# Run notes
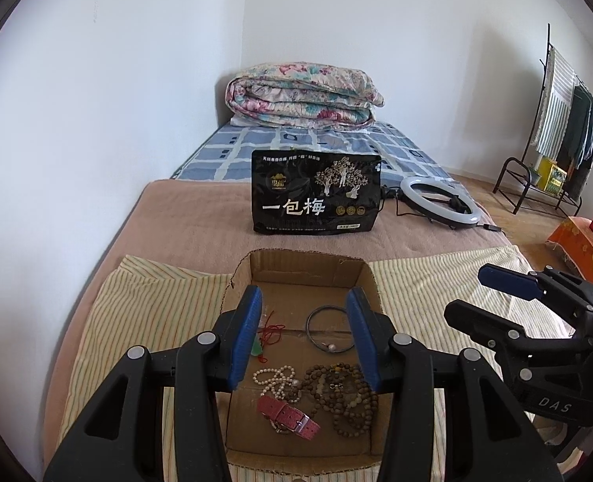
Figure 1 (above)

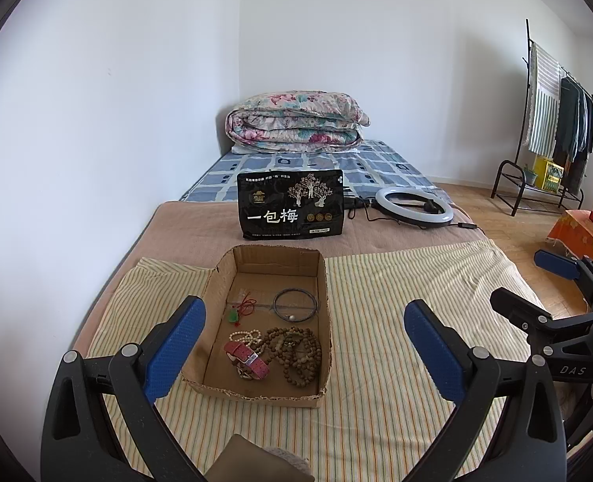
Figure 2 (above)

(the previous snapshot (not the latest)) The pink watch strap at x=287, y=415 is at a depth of 6.6 inches.
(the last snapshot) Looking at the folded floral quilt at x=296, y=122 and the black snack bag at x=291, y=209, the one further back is the folded floral quilt.
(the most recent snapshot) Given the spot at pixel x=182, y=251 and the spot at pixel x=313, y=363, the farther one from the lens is the spot at pixel x=182, y=251.
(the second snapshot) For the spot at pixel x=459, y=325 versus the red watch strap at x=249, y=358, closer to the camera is the red watch strap at x=249, y=358.
